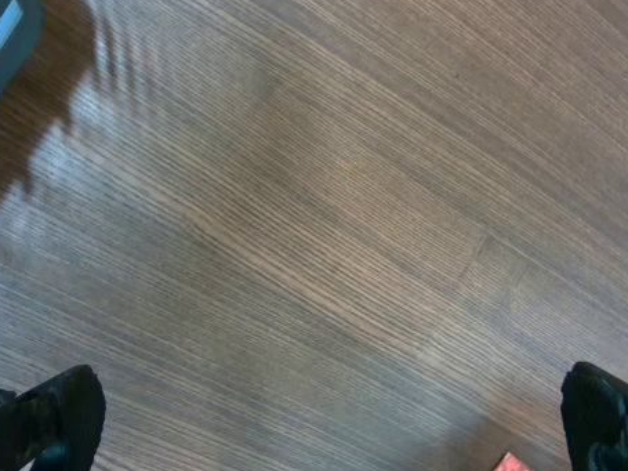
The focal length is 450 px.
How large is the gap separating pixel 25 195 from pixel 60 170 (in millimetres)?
21

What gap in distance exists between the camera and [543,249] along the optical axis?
29.8 centimetres

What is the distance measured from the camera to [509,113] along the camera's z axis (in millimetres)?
294

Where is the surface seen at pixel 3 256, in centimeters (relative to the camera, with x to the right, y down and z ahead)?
(-15.6, 1.0, 23.1)

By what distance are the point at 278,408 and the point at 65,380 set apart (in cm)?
19.1

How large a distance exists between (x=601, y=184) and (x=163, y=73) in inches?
11.78

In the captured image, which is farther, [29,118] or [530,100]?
[530,100]

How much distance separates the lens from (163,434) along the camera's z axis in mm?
246

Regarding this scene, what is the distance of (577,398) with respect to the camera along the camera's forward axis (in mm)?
85

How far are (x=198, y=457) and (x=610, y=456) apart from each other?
22.6 centimetres

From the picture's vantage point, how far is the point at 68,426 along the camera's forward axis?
0.274ft

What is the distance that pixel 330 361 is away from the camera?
0.874ft

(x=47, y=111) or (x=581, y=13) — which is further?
(x=581, y=13)

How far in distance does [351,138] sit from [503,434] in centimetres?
21.7

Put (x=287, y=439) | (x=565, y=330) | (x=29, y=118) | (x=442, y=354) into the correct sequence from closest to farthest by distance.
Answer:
1. (x=29, y=118)
2. (x=287, y=439)
3. (x=442, y=354)
4. (x=565, y=330)

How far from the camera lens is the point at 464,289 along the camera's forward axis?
11.25 inches

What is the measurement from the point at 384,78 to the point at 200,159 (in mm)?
122

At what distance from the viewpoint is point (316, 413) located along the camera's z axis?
0.867ft

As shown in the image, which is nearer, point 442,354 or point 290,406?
point 290,406

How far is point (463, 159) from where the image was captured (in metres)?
0.286

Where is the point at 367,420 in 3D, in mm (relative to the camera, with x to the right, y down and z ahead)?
(33, 112, 271)

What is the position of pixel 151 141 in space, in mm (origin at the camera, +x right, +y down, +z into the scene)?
(-88, -51, 247)

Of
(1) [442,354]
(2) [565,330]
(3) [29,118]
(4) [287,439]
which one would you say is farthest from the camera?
(2) [565,330]
